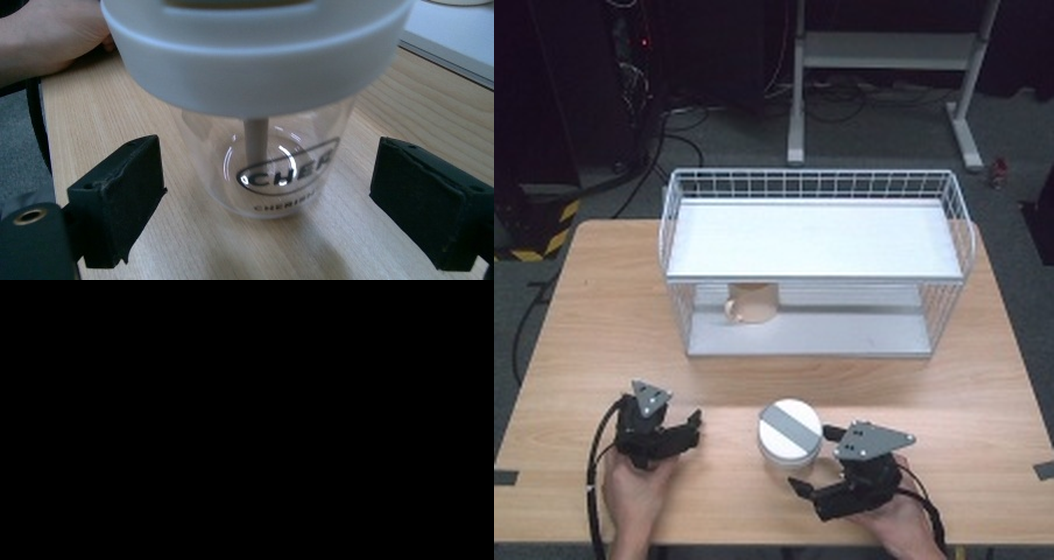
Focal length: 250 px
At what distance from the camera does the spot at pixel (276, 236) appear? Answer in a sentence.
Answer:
The camera depth at the spot at pixel (276, 236) is 12.6 cm.
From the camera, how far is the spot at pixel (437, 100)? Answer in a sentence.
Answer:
The estimated depth of the spot at pixel (437, 100) from the camera is 17.6 cm.
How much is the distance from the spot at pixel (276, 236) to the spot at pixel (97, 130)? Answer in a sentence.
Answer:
The distance from the spot at pixel (276, 236) to the spot at pixel (97, 130) is 14.5 cm.
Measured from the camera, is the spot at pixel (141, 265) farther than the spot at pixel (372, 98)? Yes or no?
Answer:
no
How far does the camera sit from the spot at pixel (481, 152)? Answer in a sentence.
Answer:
The camera depth at the spot at pixel (481, 152) is 14.7 cm.
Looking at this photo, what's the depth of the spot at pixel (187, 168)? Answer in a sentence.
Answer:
The camera depth at the spot at pixel (187, 168) is 15.5 cm.
